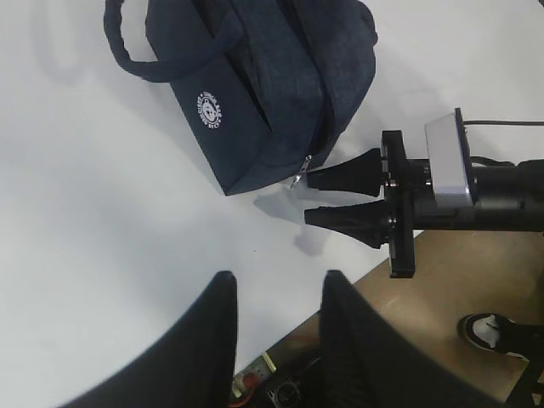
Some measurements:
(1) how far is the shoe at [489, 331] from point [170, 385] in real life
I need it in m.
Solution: ~1.390 m
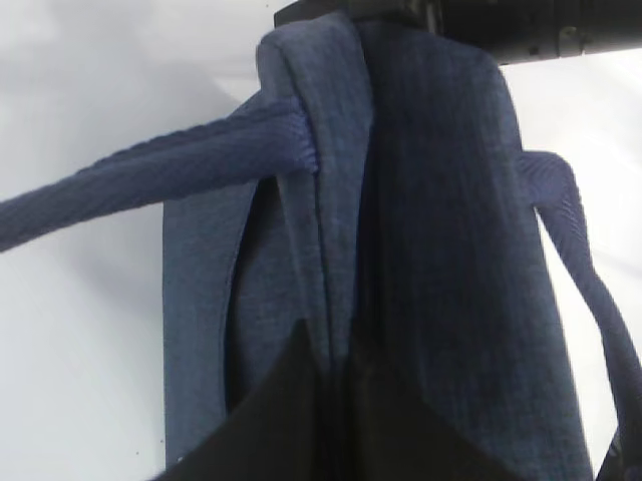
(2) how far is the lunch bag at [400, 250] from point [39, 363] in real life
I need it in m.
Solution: ~0.228 m
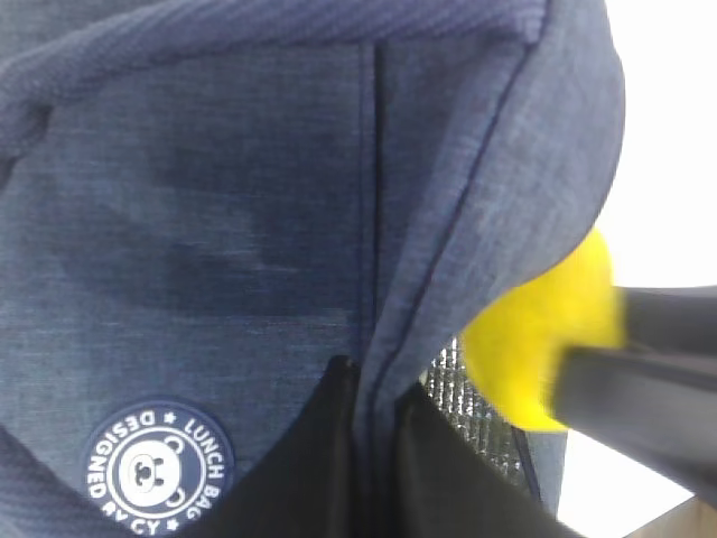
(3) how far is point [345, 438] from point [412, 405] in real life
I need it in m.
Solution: ~0.014 m
